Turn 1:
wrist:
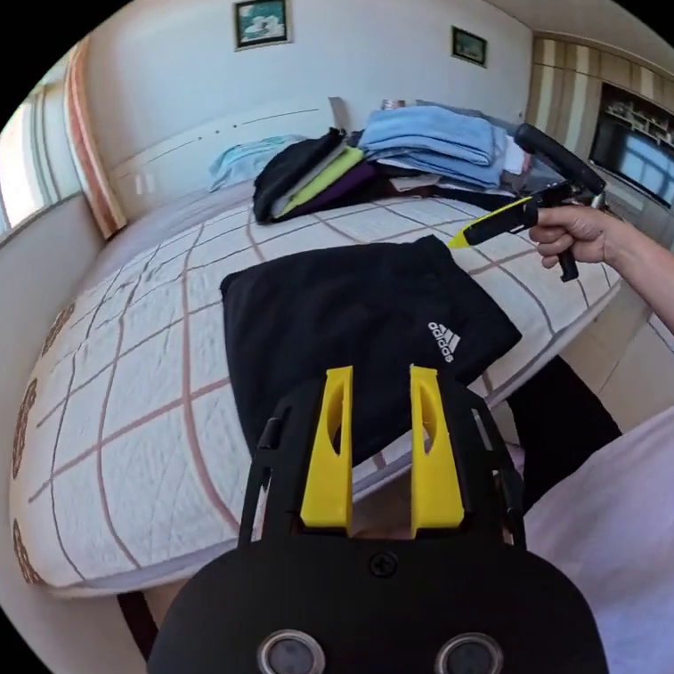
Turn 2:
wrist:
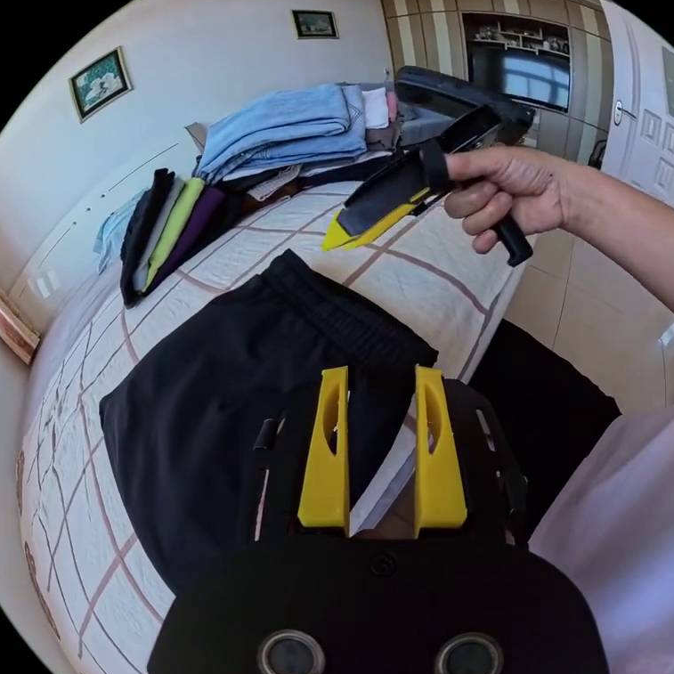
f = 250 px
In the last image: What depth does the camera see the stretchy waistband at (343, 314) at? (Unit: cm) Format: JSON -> {"result_cm": 29.5}
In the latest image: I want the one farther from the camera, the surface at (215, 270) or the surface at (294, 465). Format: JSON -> {"result": "surface at (215, 270)"}
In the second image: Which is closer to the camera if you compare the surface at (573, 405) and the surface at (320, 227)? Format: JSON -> {"result": "surface at (573, 405)"}
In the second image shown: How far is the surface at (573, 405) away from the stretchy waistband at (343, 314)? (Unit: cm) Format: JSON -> {"result_cm": 43.1}
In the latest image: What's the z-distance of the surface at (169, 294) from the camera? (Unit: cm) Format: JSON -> {"result_cm": 61.5}
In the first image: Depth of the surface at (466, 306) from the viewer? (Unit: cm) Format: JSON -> {"result_cm": 35.4}
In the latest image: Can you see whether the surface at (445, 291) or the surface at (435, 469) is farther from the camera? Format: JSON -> {"result": "surface at (445, 291)"}
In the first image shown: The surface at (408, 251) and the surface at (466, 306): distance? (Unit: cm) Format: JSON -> {"result_cm": 14.9}
